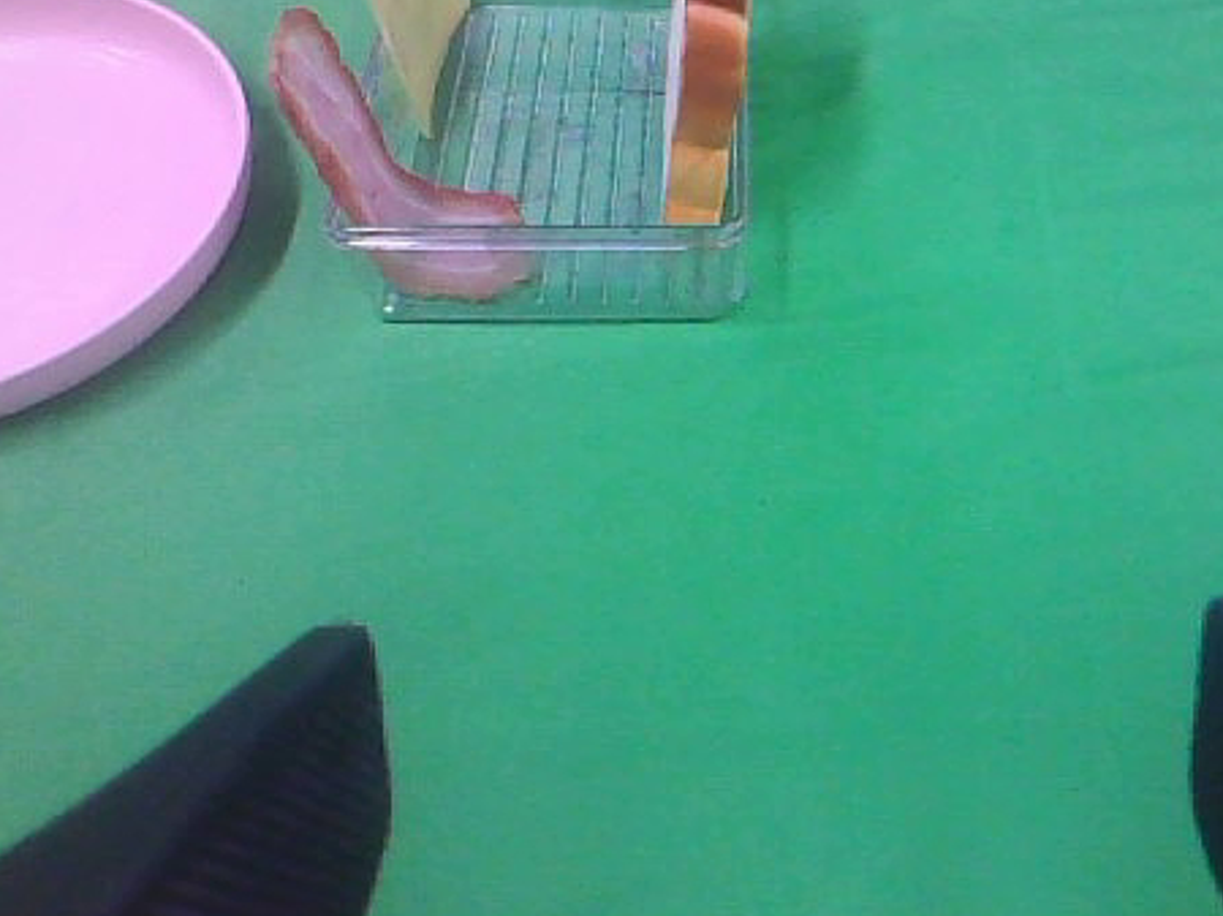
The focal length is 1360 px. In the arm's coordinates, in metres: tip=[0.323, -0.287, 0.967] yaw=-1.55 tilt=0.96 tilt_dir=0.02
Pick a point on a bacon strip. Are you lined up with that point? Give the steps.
Bacon strip: pixel (319, 91)
Where the gripper would land, going straight down: below the image
Error right in the image ≈ -0.135 m
Error up in the image ≈ 0.264 m
Image right, in the arm's axes = (cos(yaw), sin(yaw)) = (cos(-1.55), sin(-1.55)) = (0.021, -1.000)
Image up, in the arm's axes = (-sin(yaw), cos(yaw)) = (1.000, 0.021)
Move = error right × image right + error up × image up = -0.135 × (0.021, -1.000) + 0.264 × (1.000, 0.021) = (0.261, 0.141) m
New position = tip + move = (0.323, -0.287) + (0.261, 0.141) = (0.584, -0.146) m
Distance to move = √(0.261² + 0.141²) = 0.297 m
Lined up (within 0.02 m)? 0.297 ≥ 0.02, so no
